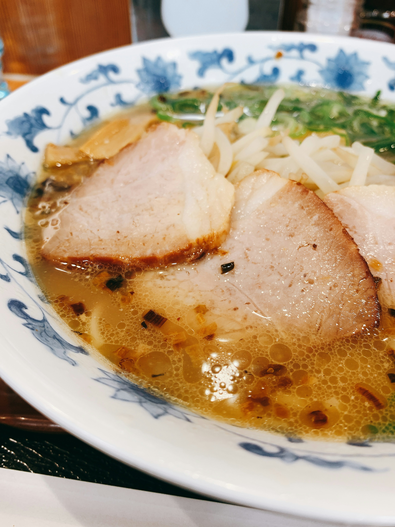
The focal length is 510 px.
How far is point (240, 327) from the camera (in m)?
0.17
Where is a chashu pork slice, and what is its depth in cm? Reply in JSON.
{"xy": [282, 266], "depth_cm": 17.7}
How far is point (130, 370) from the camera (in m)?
0.15
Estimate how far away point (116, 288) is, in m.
0.18
